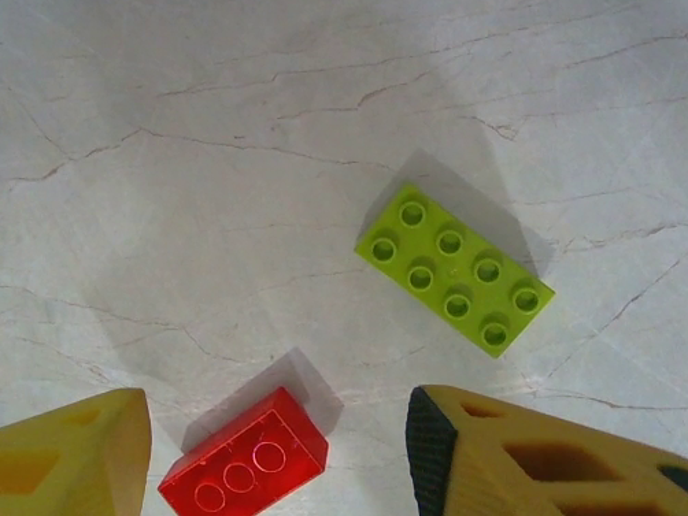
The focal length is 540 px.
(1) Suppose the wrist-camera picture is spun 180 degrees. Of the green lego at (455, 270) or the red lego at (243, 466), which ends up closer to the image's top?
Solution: the red lego
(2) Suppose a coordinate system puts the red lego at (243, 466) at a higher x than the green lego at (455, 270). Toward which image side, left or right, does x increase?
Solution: left
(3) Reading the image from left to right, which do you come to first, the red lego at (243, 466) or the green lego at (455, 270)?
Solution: the red lego
